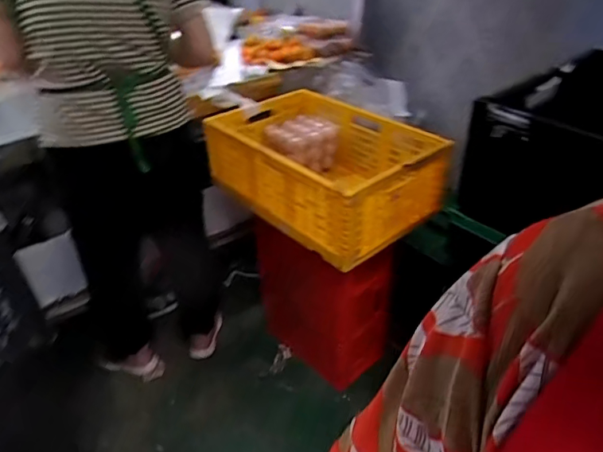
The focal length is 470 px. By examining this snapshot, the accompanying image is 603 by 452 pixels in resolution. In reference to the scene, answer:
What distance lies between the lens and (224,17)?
5.742 ft

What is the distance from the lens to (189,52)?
49.54 inches

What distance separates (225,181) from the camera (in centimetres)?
136.8

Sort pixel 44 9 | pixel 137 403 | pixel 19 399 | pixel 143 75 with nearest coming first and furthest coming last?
pixel 44 9
pixel 143 75
pixel 19 399
pixel 137 403

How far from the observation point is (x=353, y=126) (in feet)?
4.650

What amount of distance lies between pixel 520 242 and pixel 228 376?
1.479 m

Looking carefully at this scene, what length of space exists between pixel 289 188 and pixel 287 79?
21.01 inches

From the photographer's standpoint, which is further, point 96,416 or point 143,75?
point 96,416

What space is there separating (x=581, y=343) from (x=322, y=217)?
91.1cm

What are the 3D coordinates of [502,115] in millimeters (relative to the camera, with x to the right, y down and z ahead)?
(311, -171, 735)

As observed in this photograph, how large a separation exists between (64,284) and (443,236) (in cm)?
128.4

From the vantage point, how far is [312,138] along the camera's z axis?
1428 millimetres

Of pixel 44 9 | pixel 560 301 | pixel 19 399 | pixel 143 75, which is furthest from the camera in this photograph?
pixel 19 399

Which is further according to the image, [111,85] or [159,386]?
[159,386]

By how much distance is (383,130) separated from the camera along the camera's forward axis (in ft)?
4.467

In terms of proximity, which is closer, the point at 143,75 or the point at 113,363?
the point at 143,75

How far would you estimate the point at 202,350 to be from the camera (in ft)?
5.496

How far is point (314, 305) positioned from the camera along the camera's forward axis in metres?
1.416

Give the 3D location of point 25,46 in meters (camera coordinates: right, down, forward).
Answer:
(-0.603, -0.392, 1.037)

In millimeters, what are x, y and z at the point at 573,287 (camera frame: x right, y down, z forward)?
(103, 23, 179)

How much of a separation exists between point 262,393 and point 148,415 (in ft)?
1.345

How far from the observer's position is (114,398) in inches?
61.81
